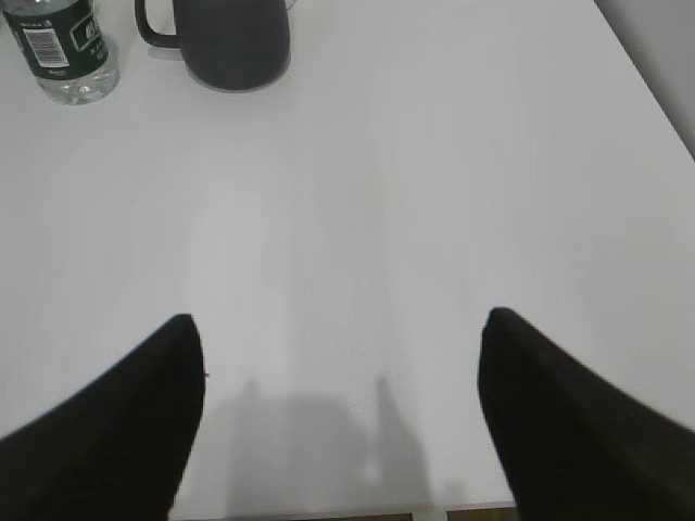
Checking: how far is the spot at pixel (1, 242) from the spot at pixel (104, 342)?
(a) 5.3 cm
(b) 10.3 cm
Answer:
(b)
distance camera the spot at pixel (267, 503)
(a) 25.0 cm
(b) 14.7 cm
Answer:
(a)
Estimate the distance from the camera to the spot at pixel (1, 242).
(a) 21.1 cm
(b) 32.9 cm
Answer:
(b)
